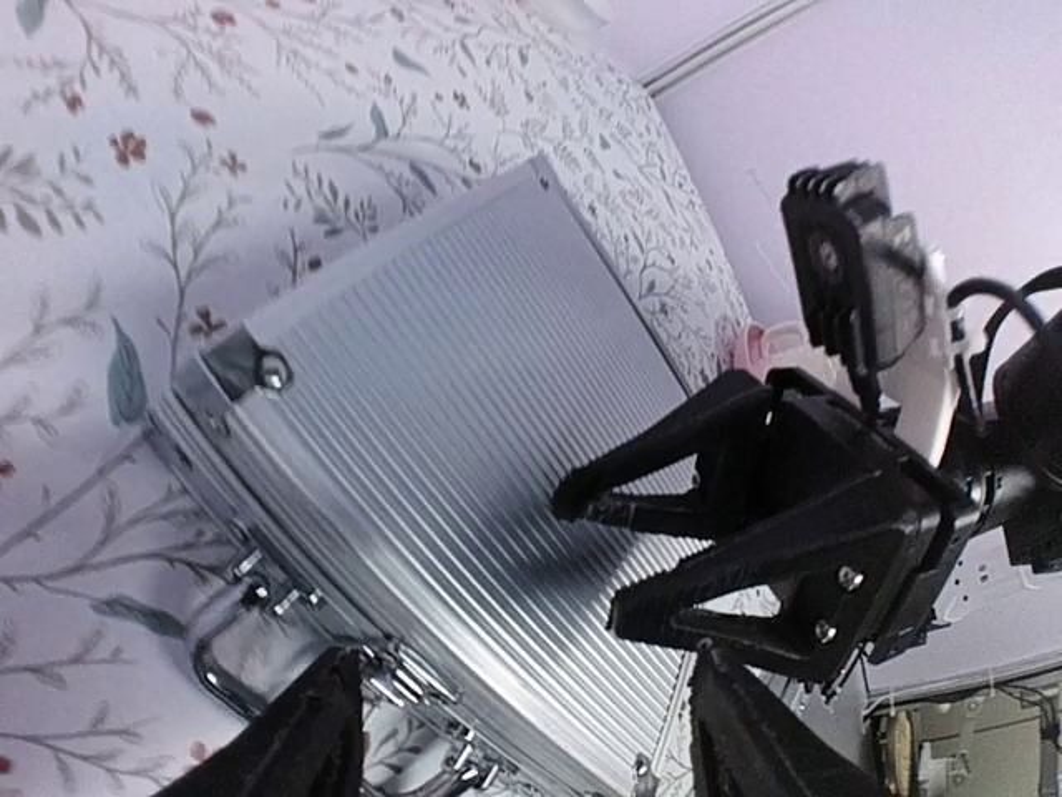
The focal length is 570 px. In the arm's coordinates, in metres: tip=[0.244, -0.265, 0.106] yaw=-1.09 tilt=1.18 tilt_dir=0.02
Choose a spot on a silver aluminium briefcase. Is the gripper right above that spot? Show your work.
Silver aluminium briefcase: pixel (382, 432)
Where the gripper would land: (288, 666)
Offset right in the image ≈ -0.012 m (measured in the arm's xy plane; from this camera angle, the point appears right of the landing spot)
Offset up in the image ≈ 0.059 m
Image right, in the arm's axes = (cos(yaw), sin(yaw)) = (cos(-1.09), sin(-1.09)) = (0.462, -0.887)
Image up, in the arm's axes = (-sin(yaw), cos(yaw)) = (0.887, 0.462)
Move = offset right × image right + offset up × image up = -0.012 × (0.462, -0.887) + 0.059 × (0.887, 0.462) = (0.047, 0.038) m
New position = tip + move = (0.244, -0.265) + (0.047, 0.038) = (0.291, -0.227) m
Distance to move = √(0.047² + 0.038²) = 0.060 m
Lined up (within 0.02 m)? 0.060 ≥ 0.02, so no
